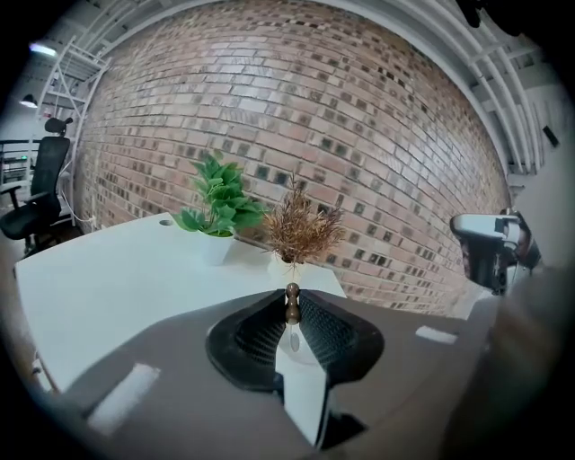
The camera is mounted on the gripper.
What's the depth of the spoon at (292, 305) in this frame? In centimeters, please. 10.1 cm.
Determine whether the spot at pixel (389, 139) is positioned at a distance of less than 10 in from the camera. No.
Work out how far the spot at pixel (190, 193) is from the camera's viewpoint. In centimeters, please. 49.1 cm.
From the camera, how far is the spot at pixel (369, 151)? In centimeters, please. 45.8 cm.
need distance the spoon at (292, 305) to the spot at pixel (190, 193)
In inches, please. 23.9 in.
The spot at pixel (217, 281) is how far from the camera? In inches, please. 11.5 in.
